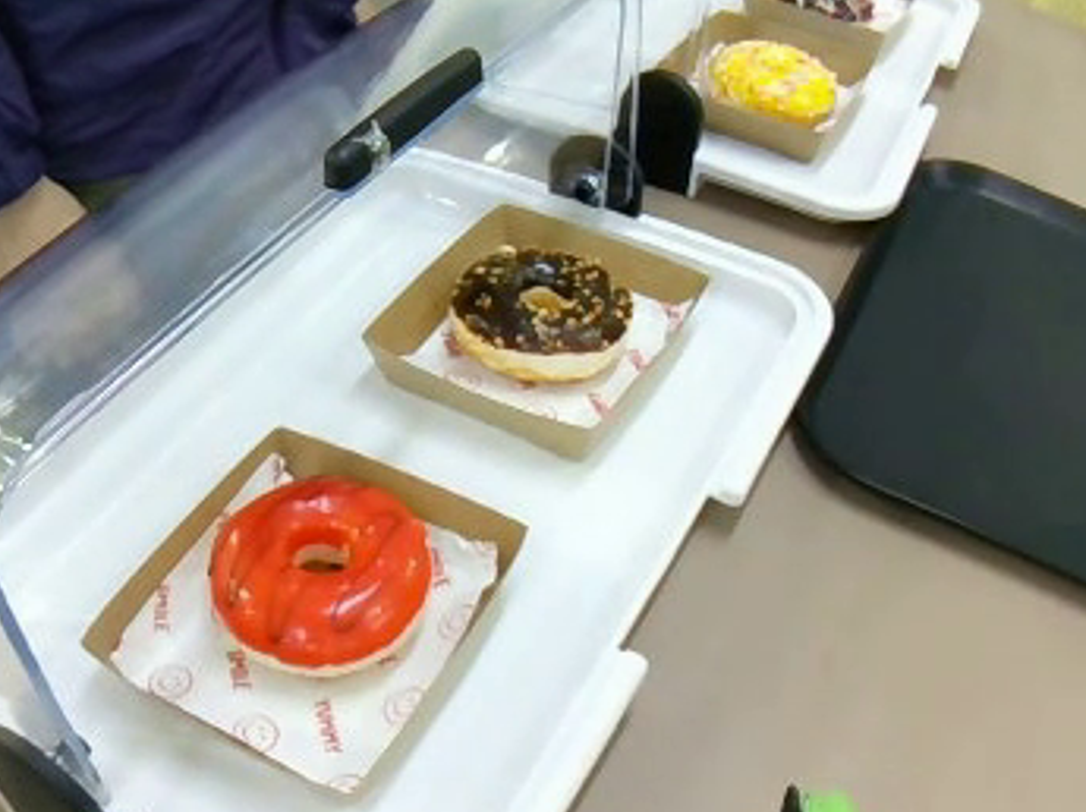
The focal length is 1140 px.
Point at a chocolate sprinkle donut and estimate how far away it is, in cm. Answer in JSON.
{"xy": [524, 300], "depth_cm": 57.8}
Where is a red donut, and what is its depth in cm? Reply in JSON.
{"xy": [322, 568], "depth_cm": 46.7}
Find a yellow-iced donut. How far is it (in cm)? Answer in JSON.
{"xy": [769, 80], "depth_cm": 72.7}
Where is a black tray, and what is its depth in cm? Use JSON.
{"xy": [1034, 366], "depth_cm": 58.3}
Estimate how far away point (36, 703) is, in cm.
34.1
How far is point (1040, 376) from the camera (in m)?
0.58
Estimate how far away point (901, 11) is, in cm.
87.3
